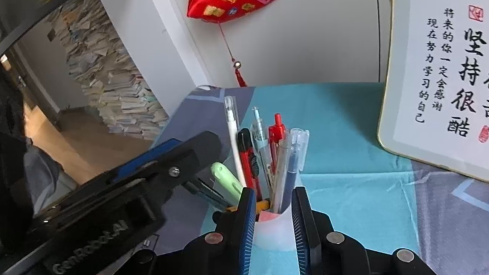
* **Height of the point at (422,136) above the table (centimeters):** 3.1
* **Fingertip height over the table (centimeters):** 12.4
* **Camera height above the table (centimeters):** 24.0
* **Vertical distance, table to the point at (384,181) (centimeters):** 0.0
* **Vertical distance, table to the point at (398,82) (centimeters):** 8.2
